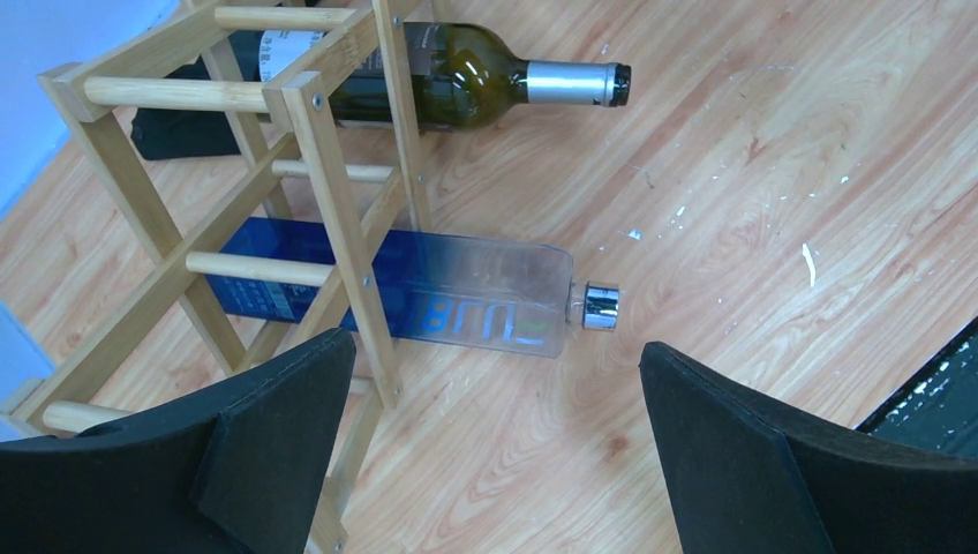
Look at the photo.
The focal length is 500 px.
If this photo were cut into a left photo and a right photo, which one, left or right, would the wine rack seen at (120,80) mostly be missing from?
Right
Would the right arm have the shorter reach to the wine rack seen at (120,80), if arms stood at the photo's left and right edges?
No
